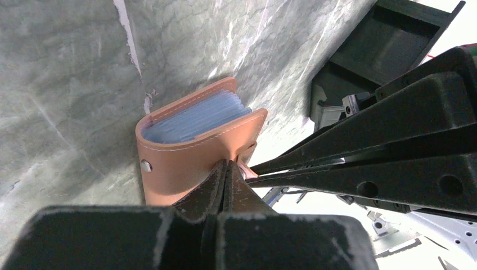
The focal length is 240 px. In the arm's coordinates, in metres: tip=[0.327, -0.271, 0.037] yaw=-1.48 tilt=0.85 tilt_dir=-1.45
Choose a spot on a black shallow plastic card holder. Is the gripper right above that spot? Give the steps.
Black shallow plastic card holder: pixel (388, 44)
Spot straight below the gripper: (196, 140)
Gap right in the image: about 0.232 m
Gap up in the image: about -0.009 m, after correcting for the viewing angle (in raw pixels, the point is above the landing spot)
Image right, in the arm's axes = (cos(yaw), sin(yaw)) = (cos(-1.48), sin(-1.48)) = (0.091, -0.996)
Image up, in the arm's axes = (-sin(yaw), cos(yaw)) = (0.996, 0.091)
Move = gap right * image right + gap up * image up = 0.232 * (0.091, -0.996) + (-0.009) * (0.996, 0.091) = (0.012, -0.232) m
New position = tip + move = (0.327, -0.271) + (0.012, -0.232) = (0.339, -0.503) m
Length of the move = sqrt(0.012^2 + (-0.232)^2) = 0.232 m
Lined up (within 0.02 m)? 0.232 >= 0.02, so no
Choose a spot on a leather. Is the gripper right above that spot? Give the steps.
Leather: pixel (183, 161)
Spot straight below the gripper: (196, 140)
Gap right in the image: about -0.026 m
Gap up in the image: about 0.026 m, after correcting for the viewing angle (in raw pixels, the point is below the landing spot)
Image right, in the arm's axes = (cos(yaw), sin(yaw)) = (cos(-1.48), sin(-1.48)) = (0.091, -0.996)
Image up, in the arm's axes = (-sin(yaw), cos(yaw)) = (0.996, 0.091)
Move = gap right * image right + gap up * image up = -0.026 * (0.091, -0.996) + 0.026 * (0.996, 0.091) = (0.024, 0.028) m
New position = tip + move = (0.327, -0.271) + (0.024, 0.028) = (0.351, -0.243) m
Length of the move = sqrt(0.024^2 + 0.028^2) = 0.037 m
Lined up (within 0.02 m)? 0.037 >= 0.02, so no
